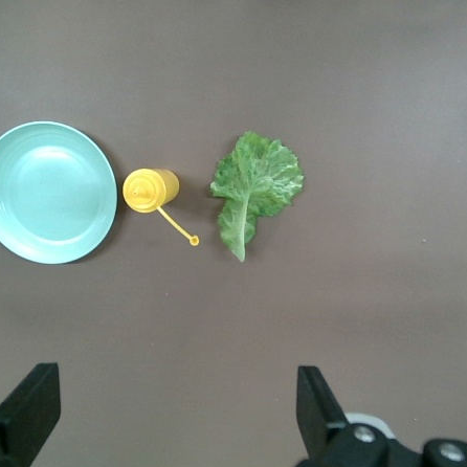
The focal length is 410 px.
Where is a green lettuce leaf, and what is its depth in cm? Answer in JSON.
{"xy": [259, 179], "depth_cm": 55.2}
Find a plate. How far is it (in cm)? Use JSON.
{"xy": [46, 179], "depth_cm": 58.1}
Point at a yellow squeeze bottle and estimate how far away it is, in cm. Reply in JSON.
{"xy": [149, 188], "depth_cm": 43.1}
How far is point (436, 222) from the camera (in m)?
0.571
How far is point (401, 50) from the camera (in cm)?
53.8
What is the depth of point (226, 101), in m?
0.559
